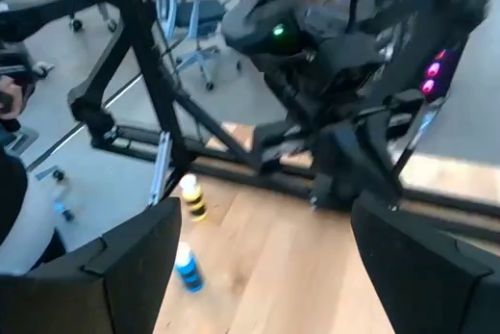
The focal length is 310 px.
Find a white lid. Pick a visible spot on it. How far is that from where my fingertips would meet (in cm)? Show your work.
Where the fingertips would meet: at (271, 212), depth ≈ 10.9 cm
White lid: at (186, 257), depth ≈ 45.6 cm
Forward = object depth - fingertip depth = 45.6 - 10.9 = 34.7 cm
Right of the fingertips ≈ -9.1 cm
Down from the fingertips ≈ 12.5 cm
Straight-line distance = √(forward² + right² + down²) = √(34.7² + (-9.1)² + 12.5²) = 38.0 cm
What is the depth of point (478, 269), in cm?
6.1
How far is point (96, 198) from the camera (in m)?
1.829
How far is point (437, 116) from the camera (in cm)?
205.1
